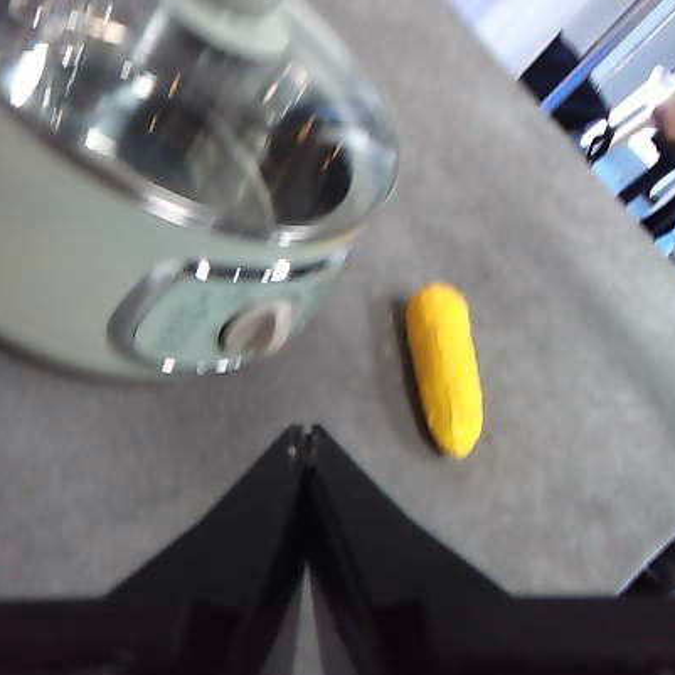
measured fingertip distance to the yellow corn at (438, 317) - 16 in
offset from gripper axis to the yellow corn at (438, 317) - right: 4 in, then down: 5 in
